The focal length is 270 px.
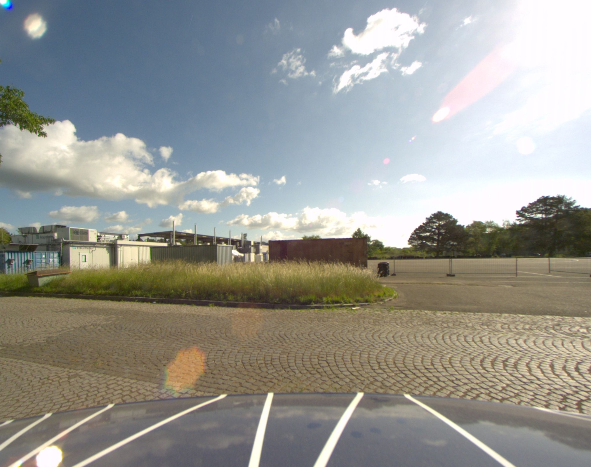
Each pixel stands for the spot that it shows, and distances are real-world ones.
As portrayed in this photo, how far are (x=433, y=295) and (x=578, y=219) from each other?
102 m

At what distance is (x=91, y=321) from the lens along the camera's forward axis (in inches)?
261

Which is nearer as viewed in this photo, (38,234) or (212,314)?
(212,314)

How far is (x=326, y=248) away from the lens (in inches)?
644

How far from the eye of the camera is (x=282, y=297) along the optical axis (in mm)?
9325

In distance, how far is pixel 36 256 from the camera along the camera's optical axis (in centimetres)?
2552

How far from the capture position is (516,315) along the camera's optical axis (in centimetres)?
787

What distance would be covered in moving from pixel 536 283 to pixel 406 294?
334 inches

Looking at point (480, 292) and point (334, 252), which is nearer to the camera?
point (480, 292)

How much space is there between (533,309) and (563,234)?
4135 inches

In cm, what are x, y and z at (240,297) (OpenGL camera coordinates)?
(-209, -237, -952)

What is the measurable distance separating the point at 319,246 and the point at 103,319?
39.0 ft

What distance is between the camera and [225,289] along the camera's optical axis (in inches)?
404

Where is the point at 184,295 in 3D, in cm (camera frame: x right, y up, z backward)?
(-444, -244, -999)

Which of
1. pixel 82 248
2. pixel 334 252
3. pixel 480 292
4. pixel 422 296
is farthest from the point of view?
pixel 82 248

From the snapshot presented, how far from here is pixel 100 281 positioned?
1205cm

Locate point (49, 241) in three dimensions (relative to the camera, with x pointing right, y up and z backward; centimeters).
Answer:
(-3085, -95, -3043)

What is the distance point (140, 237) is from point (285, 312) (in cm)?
5444

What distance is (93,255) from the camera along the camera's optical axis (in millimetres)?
31429

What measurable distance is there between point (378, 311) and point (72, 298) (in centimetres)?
1298

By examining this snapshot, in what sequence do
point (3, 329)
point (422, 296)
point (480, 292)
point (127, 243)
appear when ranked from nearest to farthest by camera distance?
point (3, 329), point (422, 296), point (480, 292), point (127, 243)

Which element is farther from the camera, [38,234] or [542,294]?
[38,234]

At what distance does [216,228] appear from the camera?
65462 millimetres
